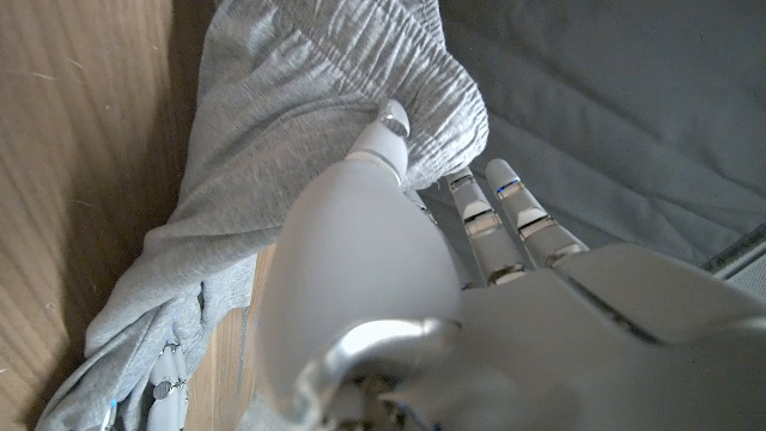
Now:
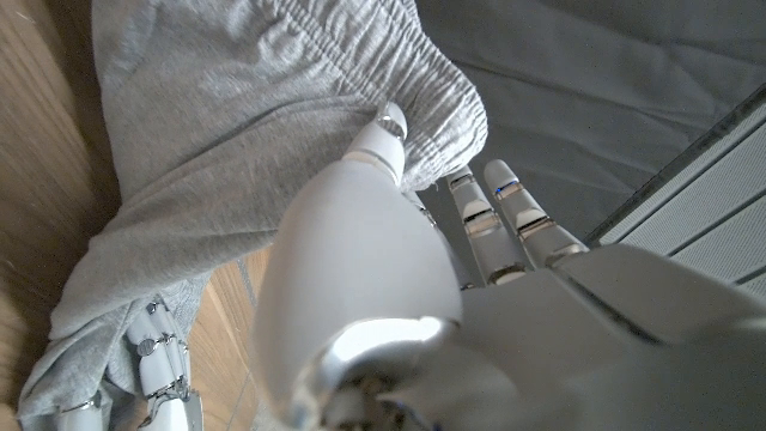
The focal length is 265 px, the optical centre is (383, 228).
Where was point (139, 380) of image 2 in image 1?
[145, 425]
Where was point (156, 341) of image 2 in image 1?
[172, 385]
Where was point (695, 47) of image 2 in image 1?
[674, 207]
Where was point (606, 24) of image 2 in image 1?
[602, 174]
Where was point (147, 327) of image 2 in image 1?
[168, 368]
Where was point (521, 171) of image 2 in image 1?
hidden
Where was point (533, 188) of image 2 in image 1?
hidden
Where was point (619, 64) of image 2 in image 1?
[612, 205]
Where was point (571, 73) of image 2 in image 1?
[572, 204]
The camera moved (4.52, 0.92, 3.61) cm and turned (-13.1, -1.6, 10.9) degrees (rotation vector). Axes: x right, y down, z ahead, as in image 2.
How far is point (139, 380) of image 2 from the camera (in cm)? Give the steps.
In image 1: (145, 425)
Lens distortion: small, but non-square pixels can throw off triangulation
Depth ≈ 24.0 cm
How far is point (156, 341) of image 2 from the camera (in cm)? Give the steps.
In image 1: (172, 385)
Lens distortion: small, but non-square pixels can throw off triangulation
Depth ≈ 24.3 cm
